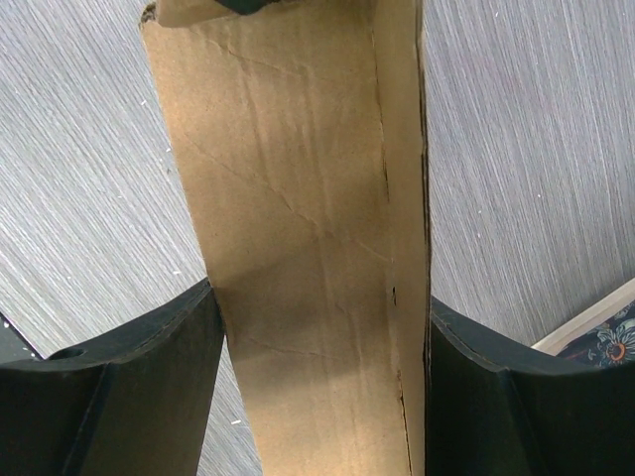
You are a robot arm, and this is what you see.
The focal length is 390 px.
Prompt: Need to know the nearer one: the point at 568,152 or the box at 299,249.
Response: the box at 299,249

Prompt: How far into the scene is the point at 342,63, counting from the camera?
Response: 10.1 cm

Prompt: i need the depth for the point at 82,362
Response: 6.5 cm

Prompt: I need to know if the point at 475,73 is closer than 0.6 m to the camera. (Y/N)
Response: Y

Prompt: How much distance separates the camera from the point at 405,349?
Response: 12.3 cm

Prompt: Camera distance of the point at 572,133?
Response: 33.0 cm

